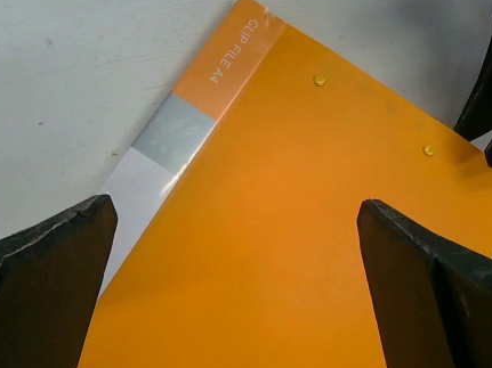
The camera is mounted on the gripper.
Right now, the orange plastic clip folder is 0.144 m from the gripper tips.
